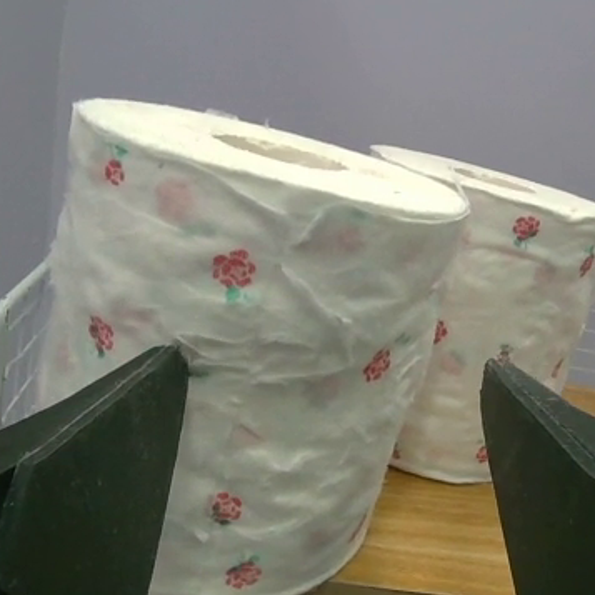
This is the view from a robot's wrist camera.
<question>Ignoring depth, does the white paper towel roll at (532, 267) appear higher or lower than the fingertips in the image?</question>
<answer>higher</answer>
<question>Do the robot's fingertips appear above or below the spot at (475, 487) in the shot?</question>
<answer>above</answer>
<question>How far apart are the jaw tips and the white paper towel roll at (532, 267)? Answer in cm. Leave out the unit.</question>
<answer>11.8</answer>
